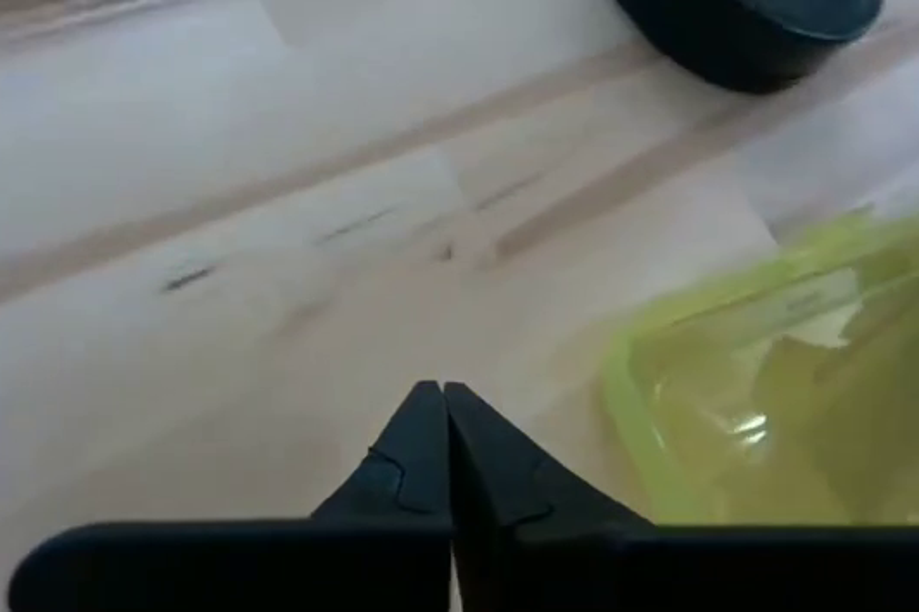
(1) fingertips—the box at column 793, row 381 distance?
Solution: approx. 0.150 m
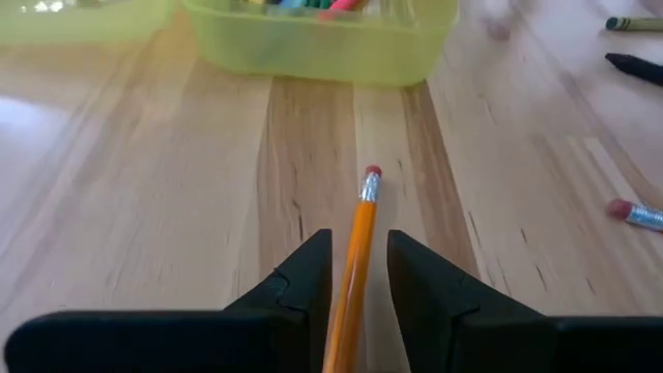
(2) fingertips—the supply box at column 321, row 47 distance?
Solution: approx. 0.106 m
